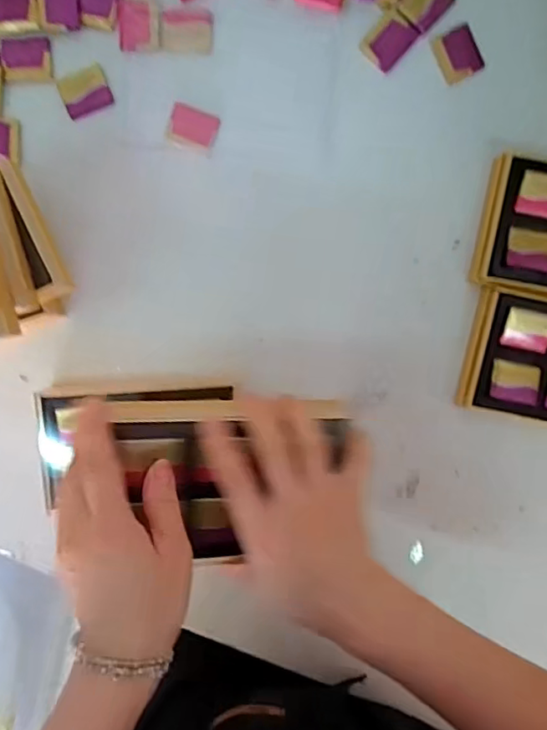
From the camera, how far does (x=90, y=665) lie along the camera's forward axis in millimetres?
299

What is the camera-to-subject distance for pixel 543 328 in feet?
1.47

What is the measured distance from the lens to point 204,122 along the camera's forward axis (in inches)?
18.31

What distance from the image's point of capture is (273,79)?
0.46 m

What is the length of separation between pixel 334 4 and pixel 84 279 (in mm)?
304

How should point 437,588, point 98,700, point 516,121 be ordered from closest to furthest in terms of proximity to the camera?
point 98,700, point 516,121, point 437,588

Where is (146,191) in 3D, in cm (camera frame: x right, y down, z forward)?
(-10.8, -14.8, 47.5)

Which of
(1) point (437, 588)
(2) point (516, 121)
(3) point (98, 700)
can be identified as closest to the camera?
(3) point (98, 700)

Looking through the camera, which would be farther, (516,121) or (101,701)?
(516,121)

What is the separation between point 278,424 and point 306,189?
0.23 m

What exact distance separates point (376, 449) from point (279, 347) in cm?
12.6

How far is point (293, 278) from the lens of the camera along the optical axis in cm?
48.5

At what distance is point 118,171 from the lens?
47.0 centimetres

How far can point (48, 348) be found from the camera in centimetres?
48.1

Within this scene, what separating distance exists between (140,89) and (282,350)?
249mm

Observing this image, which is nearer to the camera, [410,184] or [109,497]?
[109,497]

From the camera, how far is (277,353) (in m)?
0.49

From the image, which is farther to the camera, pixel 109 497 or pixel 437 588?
pixel 437 588

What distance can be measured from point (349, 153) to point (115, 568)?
1.191 feet

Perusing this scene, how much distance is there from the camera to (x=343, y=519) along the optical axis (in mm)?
356

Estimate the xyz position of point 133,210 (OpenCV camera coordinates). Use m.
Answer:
(-0.120, -0.132, 0.475)

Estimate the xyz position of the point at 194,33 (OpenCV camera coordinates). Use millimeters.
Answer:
(-65, -273, 458)

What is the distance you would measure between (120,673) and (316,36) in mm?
474
